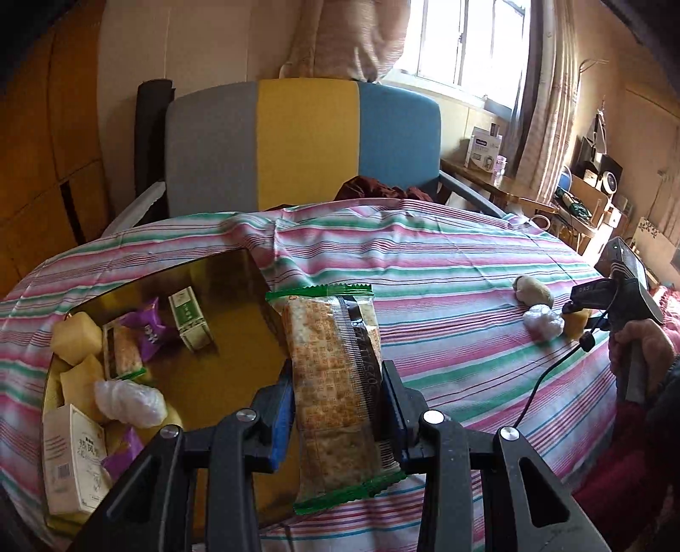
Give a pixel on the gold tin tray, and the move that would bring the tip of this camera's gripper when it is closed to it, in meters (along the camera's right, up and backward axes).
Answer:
(238,340), offset (-0.104, -0.011, -0.129)

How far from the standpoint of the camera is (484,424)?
19.7 centimetres

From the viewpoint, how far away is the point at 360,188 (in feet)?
2.272

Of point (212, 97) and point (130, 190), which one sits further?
point (130, 190)

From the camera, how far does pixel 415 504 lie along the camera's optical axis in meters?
0.145

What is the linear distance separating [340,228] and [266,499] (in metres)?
0.406

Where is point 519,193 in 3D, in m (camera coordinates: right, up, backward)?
(0.844, 0.482, -0.923)

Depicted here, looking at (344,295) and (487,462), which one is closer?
(487,462)

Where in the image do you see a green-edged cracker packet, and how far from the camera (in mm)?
(336, 382), 99 mm

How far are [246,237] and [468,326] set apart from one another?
34.4 cm

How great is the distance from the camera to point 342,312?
0.119 meters

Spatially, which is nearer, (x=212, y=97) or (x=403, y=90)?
(x=212, y=97)

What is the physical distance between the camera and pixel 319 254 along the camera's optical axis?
0.385 metres

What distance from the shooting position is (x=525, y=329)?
1.002 ft

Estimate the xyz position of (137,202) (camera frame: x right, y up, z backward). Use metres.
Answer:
(-0.648, 0.305, -0.616)

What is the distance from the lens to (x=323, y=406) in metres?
0.094

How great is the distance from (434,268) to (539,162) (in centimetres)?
150.8

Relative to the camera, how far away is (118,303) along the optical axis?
0.785 feet

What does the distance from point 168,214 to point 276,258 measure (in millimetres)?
807
